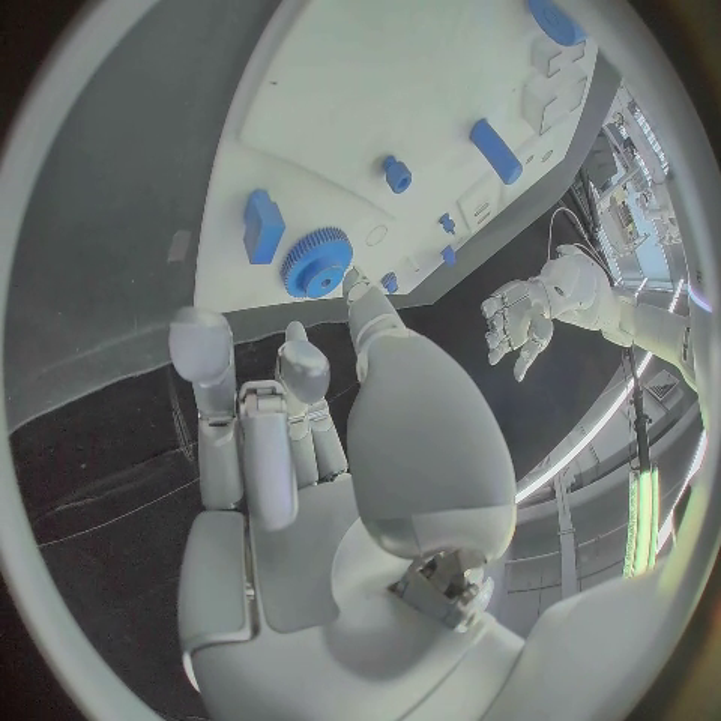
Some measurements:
small blue block visible - yes
can see the gear - yes
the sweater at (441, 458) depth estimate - not found
